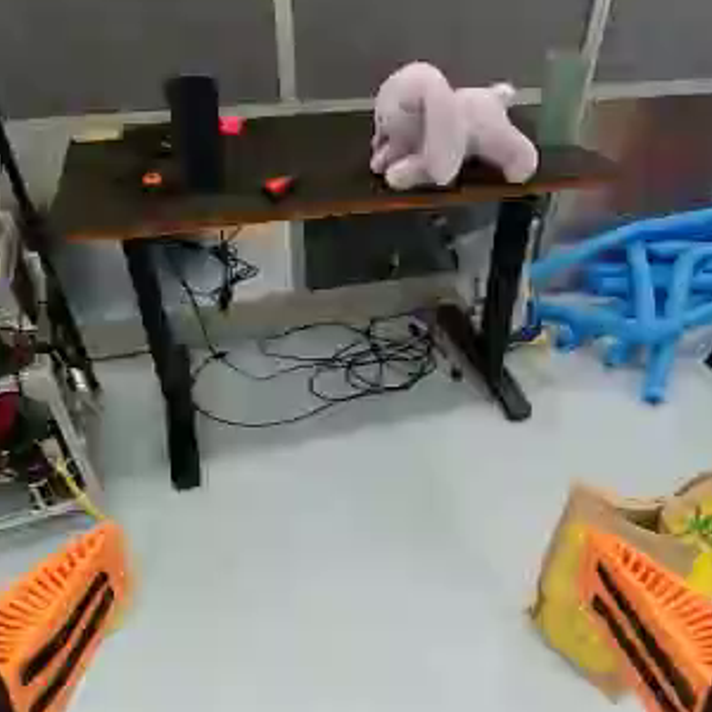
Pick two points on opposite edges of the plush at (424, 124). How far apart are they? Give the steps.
Real size ≈ 24.7 cm
Endpoints: (376, 128), (508, 119)
Apparent size = √((508 − 376)² + (128 − 119)²) = 132 px
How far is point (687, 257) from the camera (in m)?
1.864
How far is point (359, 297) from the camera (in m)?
1.888
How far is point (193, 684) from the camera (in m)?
1.007
